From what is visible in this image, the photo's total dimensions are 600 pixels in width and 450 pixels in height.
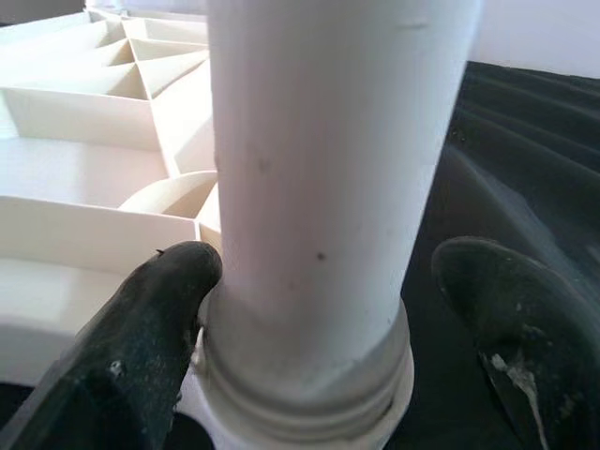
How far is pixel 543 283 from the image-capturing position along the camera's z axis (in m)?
0.071

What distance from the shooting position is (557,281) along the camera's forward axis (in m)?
0.074

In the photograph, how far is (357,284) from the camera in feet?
0.205

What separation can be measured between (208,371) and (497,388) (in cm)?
5.8

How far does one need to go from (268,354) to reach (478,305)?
0.142ft

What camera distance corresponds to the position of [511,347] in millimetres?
66

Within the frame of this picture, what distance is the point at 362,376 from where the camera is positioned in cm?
7.4

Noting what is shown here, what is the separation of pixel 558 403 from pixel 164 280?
70 millimetres

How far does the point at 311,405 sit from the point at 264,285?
0.026 meters

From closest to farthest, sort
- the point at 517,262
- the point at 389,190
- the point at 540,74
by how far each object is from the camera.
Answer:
the point at 389,190 → the point at 517,262 → the point at 540,74

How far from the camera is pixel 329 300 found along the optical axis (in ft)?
0.209

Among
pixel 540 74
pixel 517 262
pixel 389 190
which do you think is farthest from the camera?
pixel 540 74

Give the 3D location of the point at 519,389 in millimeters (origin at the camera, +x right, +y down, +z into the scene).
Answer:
(38, 29, 65)

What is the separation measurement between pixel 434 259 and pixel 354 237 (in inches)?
1.88

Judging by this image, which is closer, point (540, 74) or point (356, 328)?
point (356, 328)

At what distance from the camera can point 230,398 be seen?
0.258 feet

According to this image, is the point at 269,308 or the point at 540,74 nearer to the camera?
the point at 269,308

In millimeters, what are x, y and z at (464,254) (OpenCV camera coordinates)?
(38, 8, 87)

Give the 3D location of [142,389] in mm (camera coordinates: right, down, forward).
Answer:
(-25, 27, 61)

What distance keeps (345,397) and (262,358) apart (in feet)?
0.058

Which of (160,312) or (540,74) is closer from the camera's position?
(160,312)

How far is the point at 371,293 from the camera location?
2.55 inches

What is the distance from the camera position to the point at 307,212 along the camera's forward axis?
0.185ft
